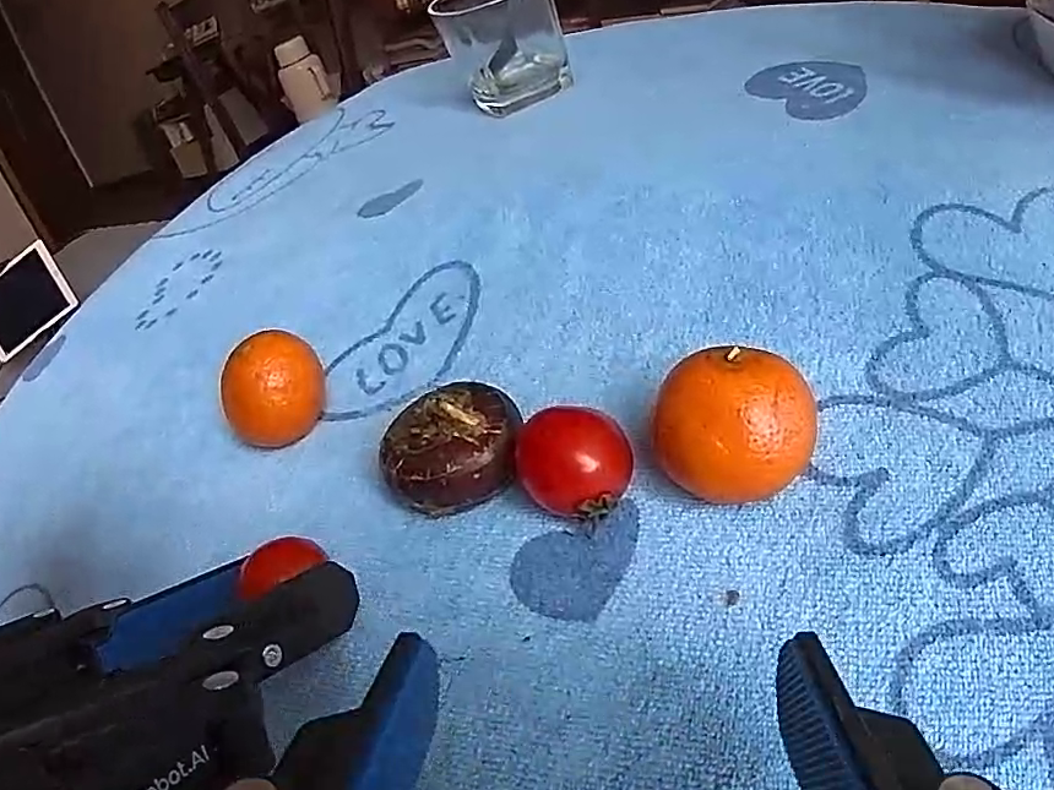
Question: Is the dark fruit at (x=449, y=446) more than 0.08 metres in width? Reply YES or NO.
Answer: NO.

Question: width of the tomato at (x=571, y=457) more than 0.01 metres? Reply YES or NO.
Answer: YES.

